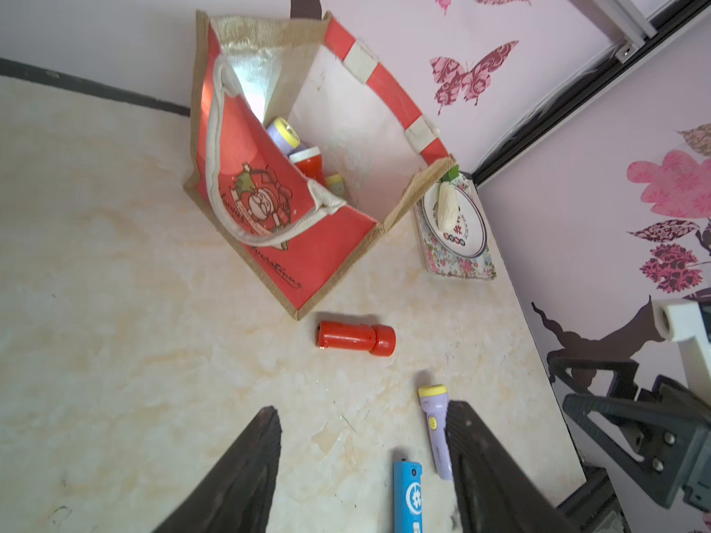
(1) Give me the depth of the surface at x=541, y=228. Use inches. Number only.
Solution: 30.7
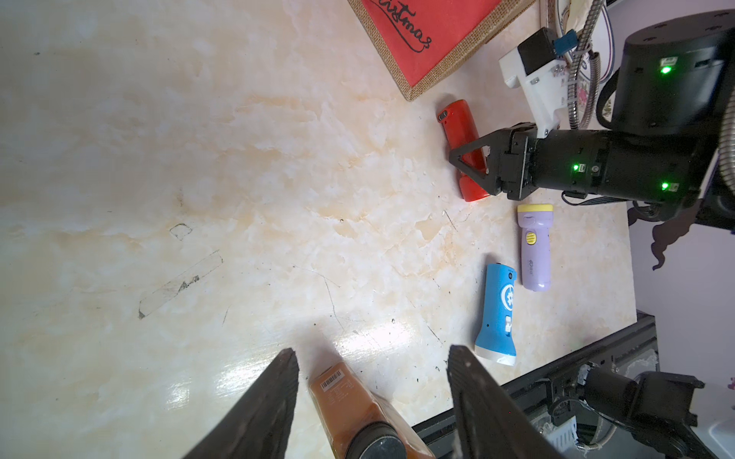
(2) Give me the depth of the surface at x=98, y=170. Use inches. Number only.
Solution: 7.7
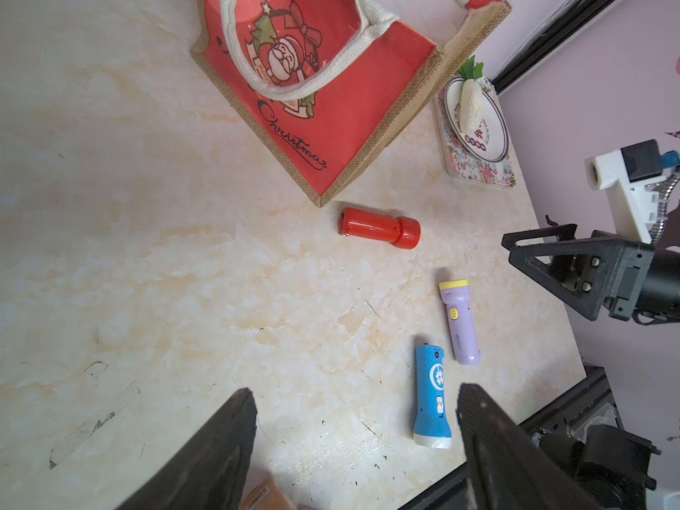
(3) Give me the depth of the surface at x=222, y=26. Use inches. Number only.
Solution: 10.1
